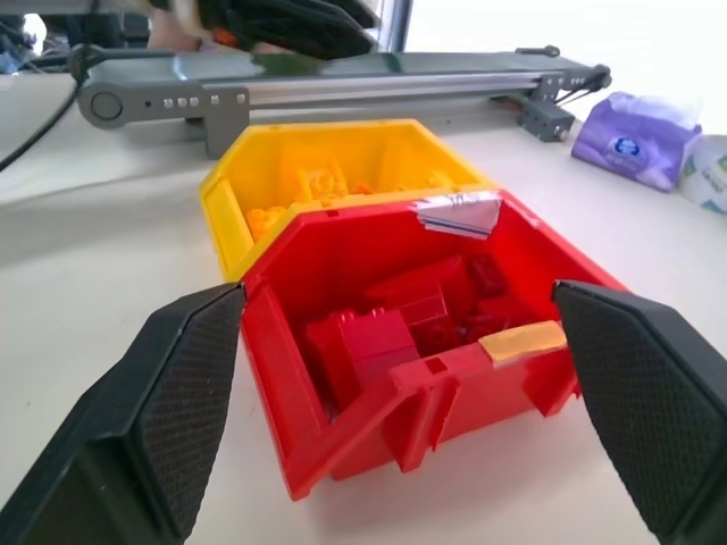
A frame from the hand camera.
Give the depth of the point at (519,259) relative to the camera.
=> Estimated at 26.8 cm.
From the camera, how far is the point at (282,142)?
=> The camera is 31.8 cm from the point at (282,142).
Of the point at (342,153) and the point at (698,459), which sits deeper in the scene?
=> The point at (342,153), I'd say.
farther from camera: the point at (433,382) than the point at (660,392)? True or false?
=> true
Tell me the distance between the point at (660,392) and the point at (282,142).
=> Roughly 29.1 cm in a straight line.
